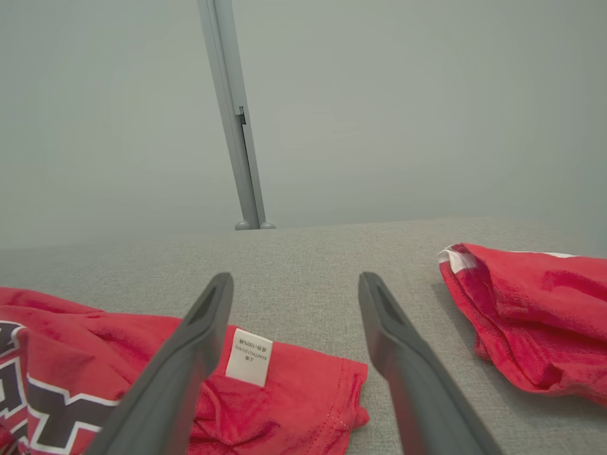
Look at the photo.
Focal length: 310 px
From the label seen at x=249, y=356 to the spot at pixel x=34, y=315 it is 0.134 m.
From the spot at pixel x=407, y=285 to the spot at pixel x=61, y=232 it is 0.958 m.
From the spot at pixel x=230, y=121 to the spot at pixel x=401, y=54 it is 0.359 m.
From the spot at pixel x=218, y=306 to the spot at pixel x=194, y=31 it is 0.686 m.
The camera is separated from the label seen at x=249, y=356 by 0.179 m.
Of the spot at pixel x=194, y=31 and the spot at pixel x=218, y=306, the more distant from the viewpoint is the spot at pixel x=194, y=31.
